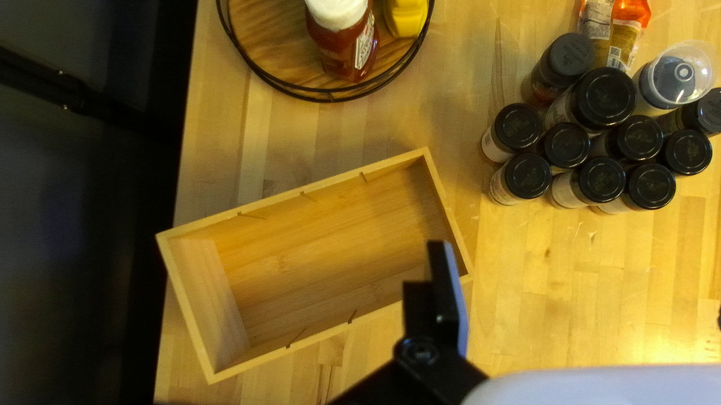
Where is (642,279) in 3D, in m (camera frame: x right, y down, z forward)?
(0.321, 0.087, 0.550)

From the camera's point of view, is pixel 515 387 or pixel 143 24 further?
pixel 143 24

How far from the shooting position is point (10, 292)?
558 millimetres

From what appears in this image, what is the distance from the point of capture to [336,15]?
426 millimetres

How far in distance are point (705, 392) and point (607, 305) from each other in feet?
1.764

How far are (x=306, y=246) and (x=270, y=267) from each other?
48mm

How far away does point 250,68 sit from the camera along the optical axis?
57.5cm

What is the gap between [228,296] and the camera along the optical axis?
55.3cm

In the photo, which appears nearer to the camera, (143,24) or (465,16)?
(465,16)

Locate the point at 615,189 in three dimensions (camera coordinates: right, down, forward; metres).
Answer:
(0.237, -0.012, 0.455)

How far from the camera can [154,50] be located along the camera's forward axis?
2.702 feet

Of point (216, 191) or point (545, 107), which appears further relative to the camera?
point (216, 191)

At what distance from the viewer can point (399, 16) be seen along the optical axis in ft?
1.738

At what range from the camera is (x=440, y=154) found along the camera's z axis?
0.580m

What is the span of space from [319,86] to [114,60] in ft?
1.147

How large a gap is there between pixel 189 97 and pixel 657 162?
0.514 m

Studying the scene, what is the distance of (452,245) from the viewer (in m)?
0.535

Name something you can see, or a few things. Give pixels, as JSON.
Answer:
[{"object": "wire-rimmed rack", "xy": [310, 95]}]
